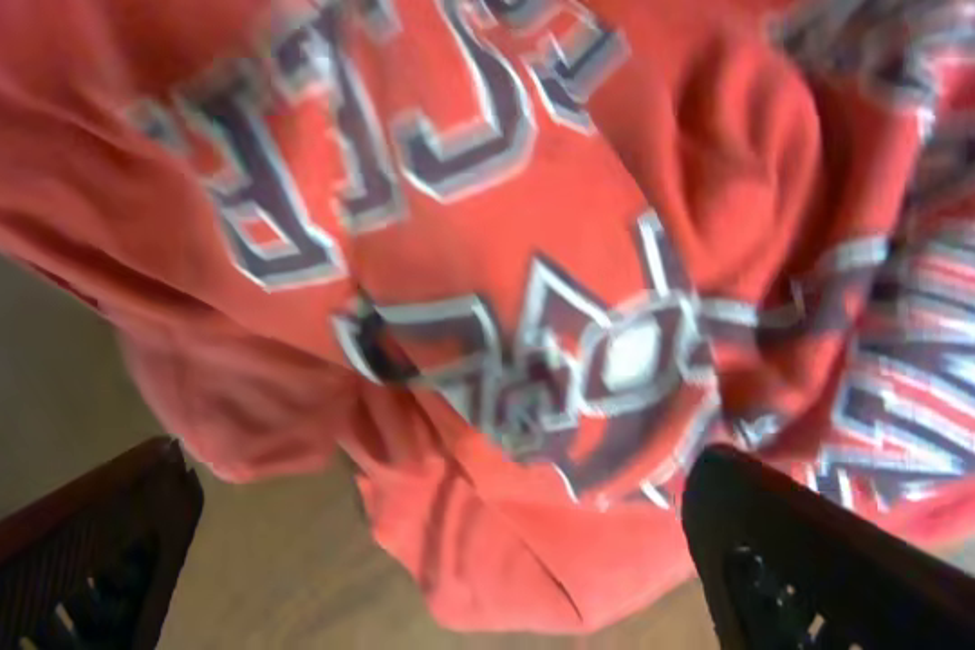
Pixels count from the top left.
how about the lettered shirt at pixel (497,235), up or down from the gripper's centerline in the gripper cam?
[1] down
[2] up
[2]
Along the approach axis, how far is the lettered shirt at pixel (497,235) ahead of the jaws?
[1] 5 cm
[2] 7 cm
[1]
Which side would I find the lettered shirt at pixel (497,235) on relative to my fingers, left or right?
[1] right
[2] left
[1]
